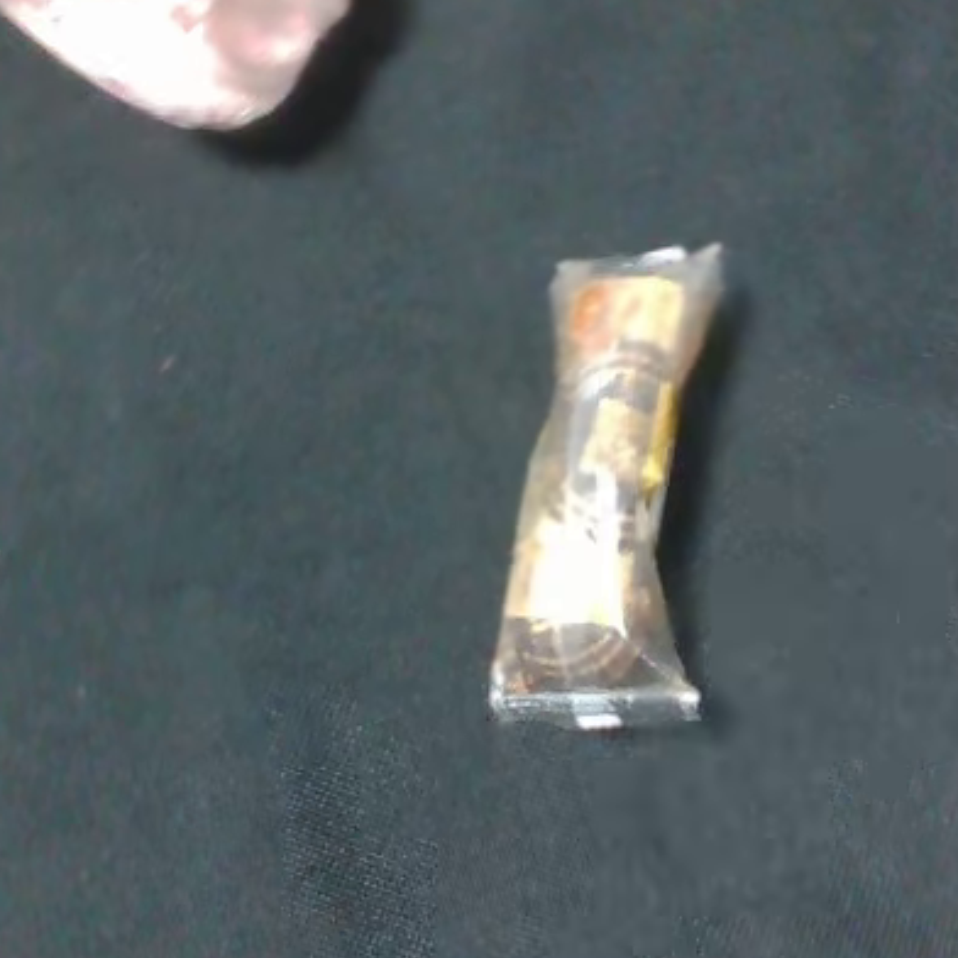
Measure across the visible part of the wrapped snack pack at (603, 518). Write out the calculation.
Physical size ≈ 12.9 cm
Endpoints: (593, 729), (617, 258)
Apparent size = √((617 − 593)² + (729 − 258)²) = 472 px
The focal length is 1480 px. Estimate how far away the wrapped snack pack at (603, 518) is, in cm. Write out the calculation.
Distance from the camera = focal length × physical size ÷ apparent size = 1480 × 12.9 ÷ 472 = 40.4 cm
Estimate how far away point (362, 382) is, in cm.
43.0
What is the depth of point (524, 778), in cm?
39.8
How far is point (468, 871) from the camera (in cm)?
39.2
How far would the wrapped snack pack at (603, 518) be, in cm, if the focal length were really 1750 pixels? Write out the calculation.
Distance from the camera = focal length × physical size ÷ apparent size = 1750 × 12.9 ÷ 472 = 47.8 cm
